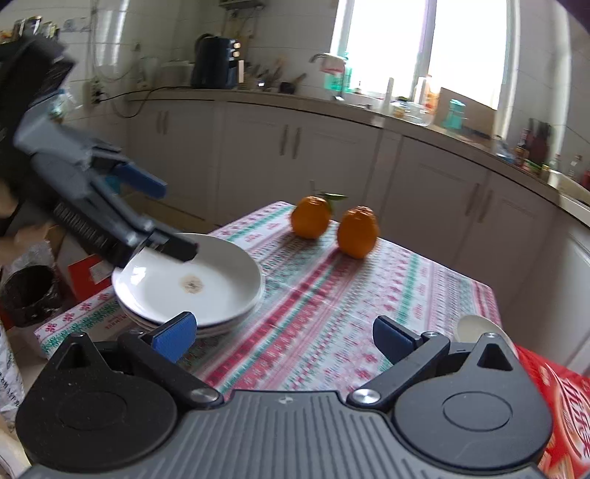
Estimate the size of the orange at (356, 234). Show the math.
Physical size ≈ 9.2 cm
Edges: (349, 255), (367, 208)
Size in pixels = sqrt((367 - 349)^2 + (255 - 208)^2) = 50 px
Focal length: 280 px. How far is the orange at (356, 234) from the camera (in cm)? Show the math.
Distance from the camera = focal length * physical size / size in pixels = 280 * 9.2 / 50 = 51.5 cm
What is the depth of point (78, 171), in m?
0.13
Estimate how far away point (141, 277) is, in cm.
31.0
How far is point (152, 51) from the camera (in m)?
1.36
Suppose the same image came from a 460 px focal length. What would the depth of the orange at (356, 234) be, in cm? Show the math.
Distance from the camera = focal length * physical size / size in pixels = 460 * 9.2 / 50 = 84.6 cm
